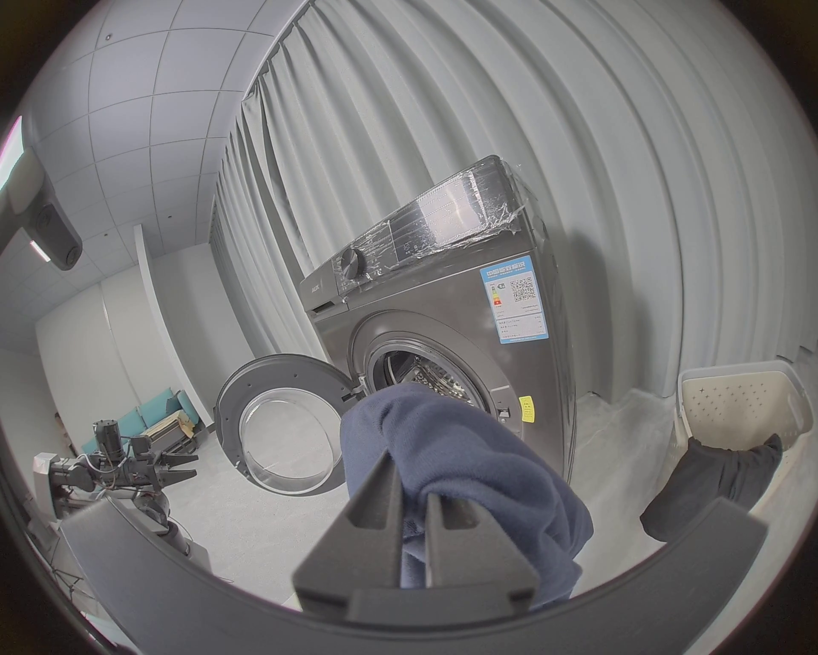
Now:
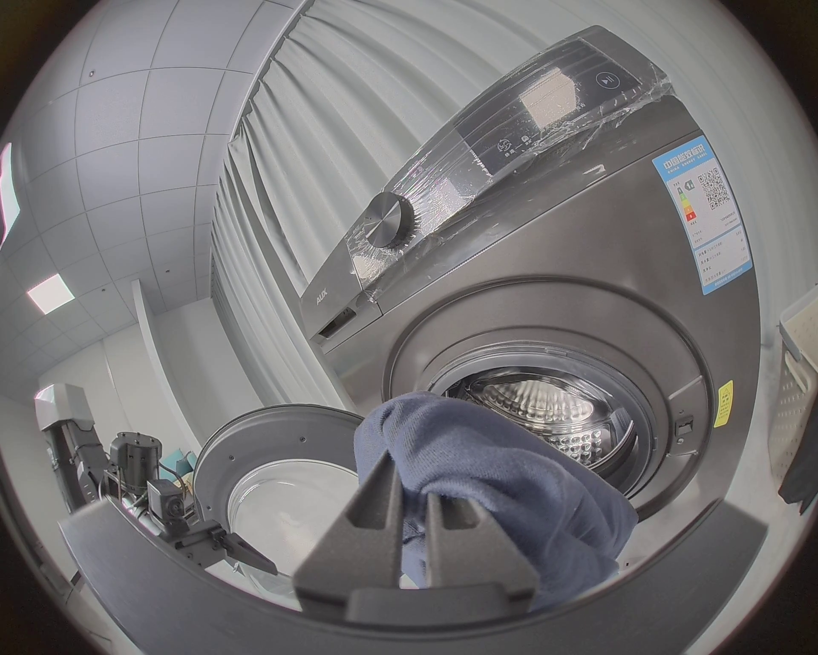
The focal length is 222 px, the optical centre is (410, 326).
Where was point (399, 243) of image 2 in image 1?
[358, 278]
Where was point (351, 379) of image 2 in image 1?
[329, 338]
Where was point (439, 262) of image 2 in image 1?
[376, 292]
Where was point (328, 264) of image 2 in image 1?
[321, 269]
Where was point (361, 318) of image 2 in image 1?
[337, 308]
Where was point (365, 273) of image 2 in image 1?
[341, 287]
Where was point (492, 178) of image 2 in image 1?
[398, 263]
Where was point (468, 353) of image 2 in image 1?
[390, 340]
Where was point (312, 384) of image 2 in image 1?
[300, 335]
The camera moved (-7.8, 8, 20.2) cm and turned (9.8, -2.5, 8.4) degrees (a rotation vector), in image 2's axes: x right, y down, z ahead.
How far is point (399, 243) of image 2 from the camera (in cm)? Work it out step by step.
Match in image 1: (358, 278)
Lens distortion: small
With the camera's turn undone = (358, 278) rotated by (-9.8, 2.5, -8.4) degrees = (365, 324)
Shift in y = 324 - 243 = 81 px
Pixels from centre = 324 - 326 = -2 px
Depth = (focal length × move down - pixels from centre × move ahead) / shift = (222 × 8 - (-2) × 20.2) / 81 = (1776 - (-40.4)) / 81 = 1816.4 / 81 = 22.4 cm
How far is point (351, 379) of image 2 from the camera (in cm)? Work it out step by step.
Match in image 1: (329, 338)
Lens distortion: small
With the camera's turn undone = (329, 338) rotated by (-9.8, 2.5, -8.4) degrees = (343, 388)
Shift in y = 388 - 379 = 9 px, too small to triangulate
Depth ≈ 39.5 cm
